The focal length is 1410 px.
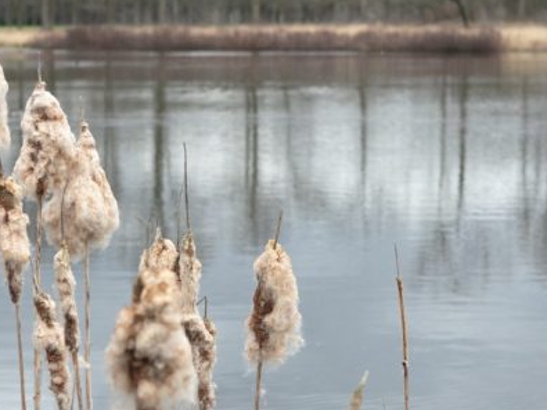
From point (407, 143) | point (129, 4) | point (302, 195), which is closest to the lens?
point (302, 195)

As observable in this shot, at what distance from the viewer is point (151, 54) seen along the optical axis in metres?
44.5

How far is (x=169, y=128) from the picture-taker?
66.6 ft

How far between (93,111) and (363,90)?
632cm

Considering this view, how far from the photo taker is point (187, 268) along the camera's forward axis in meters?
2.66

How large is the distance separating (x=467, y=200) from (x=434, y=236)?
79.7 inches

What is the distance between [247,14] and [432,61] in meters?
26.1

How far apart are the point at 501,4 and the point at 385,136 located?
44719mm

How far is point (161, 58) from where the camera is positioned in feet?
138

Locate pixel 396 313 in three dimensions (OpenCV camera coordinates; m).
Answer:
(0.79, 0.69, 9.02)

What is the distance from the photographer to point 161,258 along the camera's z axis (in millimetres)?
2510

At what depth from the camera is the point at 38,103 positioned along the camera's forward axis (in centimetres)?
261

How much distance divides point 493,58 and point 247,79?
1134 cm

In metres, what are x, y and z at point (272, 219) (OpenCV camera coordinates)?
(-0.01, 0.13, 12.74)

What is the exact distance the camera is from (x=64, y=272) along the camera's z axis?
2.34 m

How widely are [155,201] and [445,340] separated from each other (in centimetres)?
522

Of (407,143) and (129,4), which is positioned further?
(129,4)

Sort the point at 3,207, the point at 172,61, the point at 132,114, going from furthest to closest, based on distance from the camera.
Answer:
the point at 172,61 → the point at 132,114 → the point at 3,207

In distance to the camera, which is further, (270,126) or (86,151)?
(270,126)

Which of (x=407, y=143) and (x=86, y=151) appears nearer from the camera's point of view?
(x=86, y=151)

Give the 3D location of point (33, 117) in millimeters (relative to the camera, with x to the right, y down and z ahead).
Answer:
(-442, -162, 2596)

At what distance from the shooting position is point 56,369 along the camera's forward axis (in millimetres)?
2390

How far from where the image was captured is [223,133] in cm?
1952
